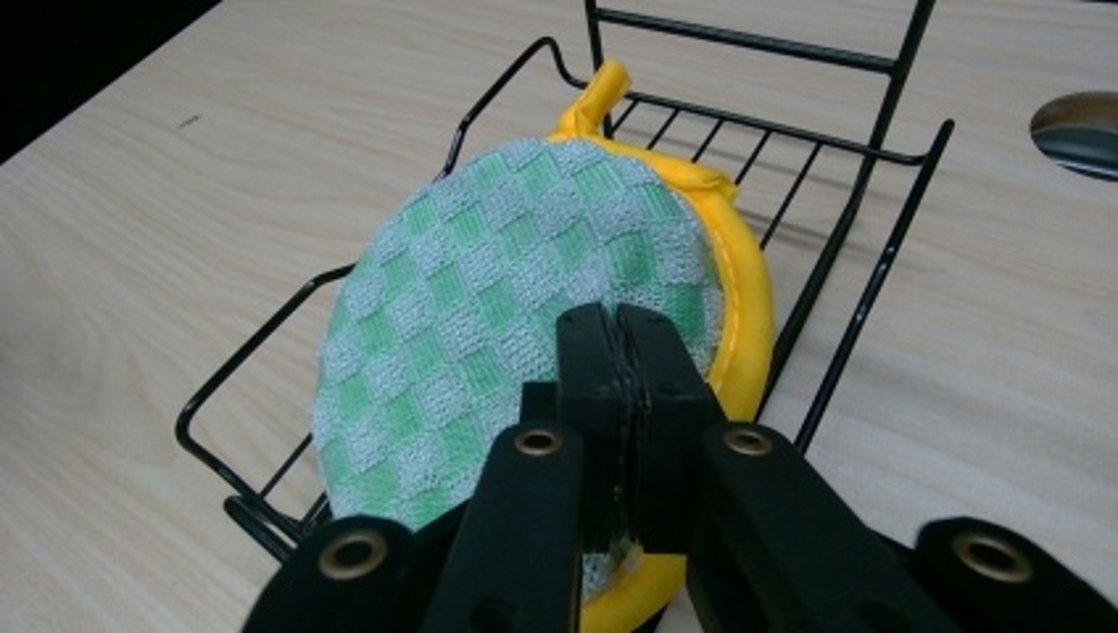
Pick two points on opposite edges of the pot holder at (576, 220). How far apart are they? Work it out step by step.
Physical span ≈ 12.0 cm
Edges: (321, 359), (738, 220)
Apparent span = sqrt((738 - 321)^2 + (359 - 220)^2) = 440 px
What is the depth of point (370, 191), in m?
0.283
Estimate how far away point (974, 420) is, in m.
0.167
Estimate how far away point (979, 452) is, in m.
0.162
